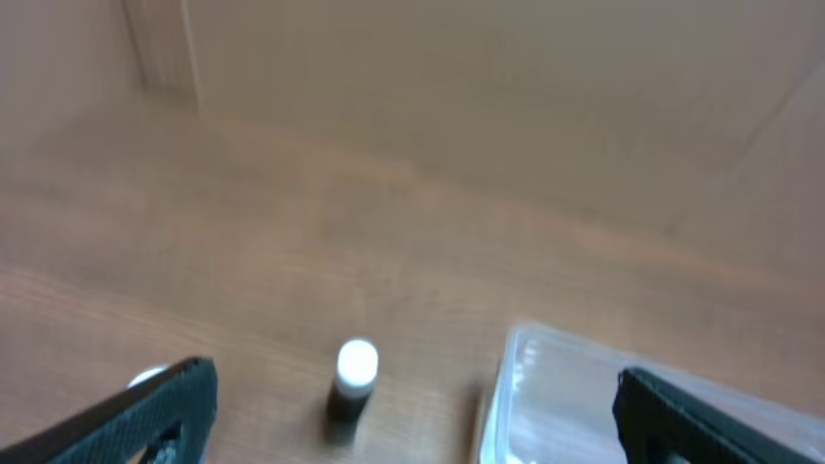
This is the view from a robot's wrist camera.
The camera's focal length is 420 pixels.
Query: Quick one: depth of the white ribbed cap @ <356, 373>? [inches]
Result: 11.8
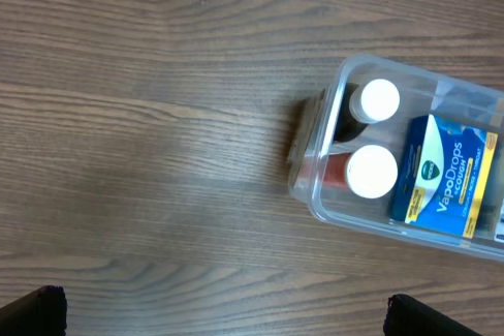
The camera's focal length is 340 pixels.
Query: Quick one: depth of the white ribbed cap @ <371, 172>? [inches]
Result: 8.4
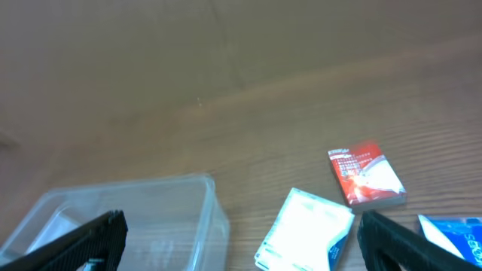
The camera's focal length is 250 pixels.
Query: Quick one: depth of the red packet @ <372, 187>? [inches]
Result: 12.3
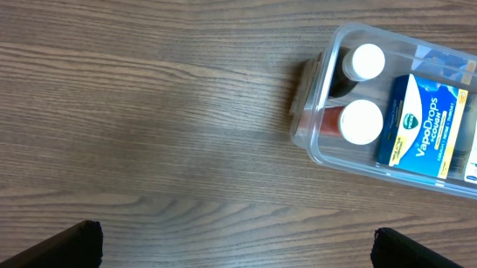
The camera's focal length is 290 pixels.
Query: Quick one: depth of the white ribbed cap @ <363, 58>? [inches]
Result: 9.3
